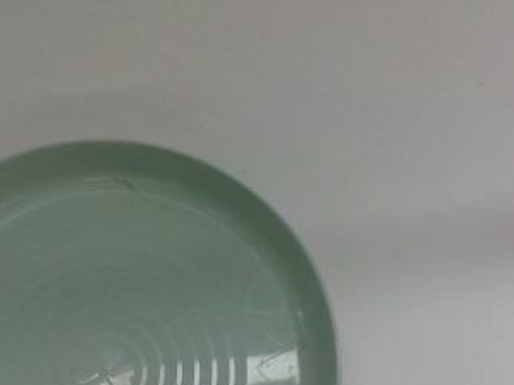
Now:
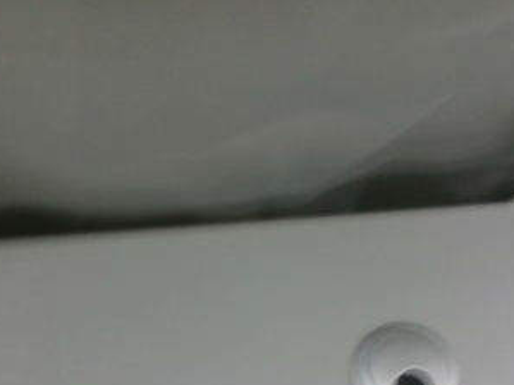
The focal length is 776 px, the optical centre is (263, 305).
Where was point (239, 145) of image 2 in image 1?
out of view
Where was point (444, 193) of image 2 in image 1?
out of view
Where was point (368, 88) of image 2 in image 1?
out of view
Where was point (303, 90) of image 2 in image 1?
out of view
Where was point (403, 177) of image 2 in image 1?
out of view
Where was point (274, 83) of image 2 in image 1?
out of view
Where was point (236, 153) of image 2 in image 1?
out of view
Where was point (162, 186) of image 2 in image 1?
out of view
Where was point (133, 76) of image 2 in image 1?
out of view
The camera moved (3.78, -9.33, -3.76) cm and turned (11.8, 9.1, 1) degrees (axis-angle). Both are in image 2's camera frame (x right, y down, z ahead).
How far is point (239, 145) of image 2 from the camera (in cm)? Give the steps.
Match in image 1: out of view, so can't triangulate
Depth ≈ 43.4 cm
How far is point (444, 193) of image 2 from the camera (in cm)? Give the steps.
Match in image 1: out of view, so can't triangulate
Depth ≈ 54.6 cm
